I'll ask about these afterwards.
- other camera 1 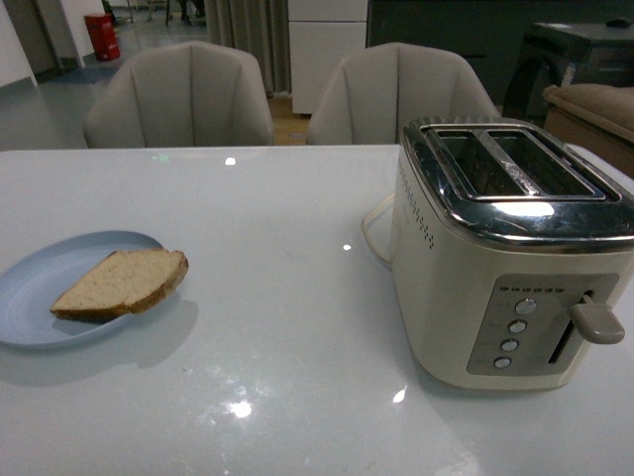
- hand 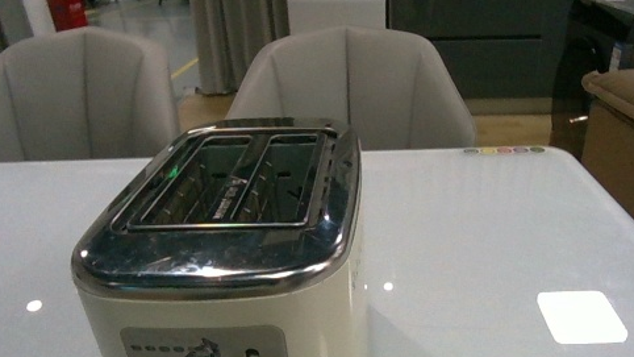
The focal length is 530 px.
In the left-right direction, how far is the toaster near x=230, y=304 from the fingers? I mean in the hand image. 74 mm to the left.
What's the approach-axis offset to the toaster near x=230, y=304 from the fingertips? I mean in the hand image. About 122 mm.
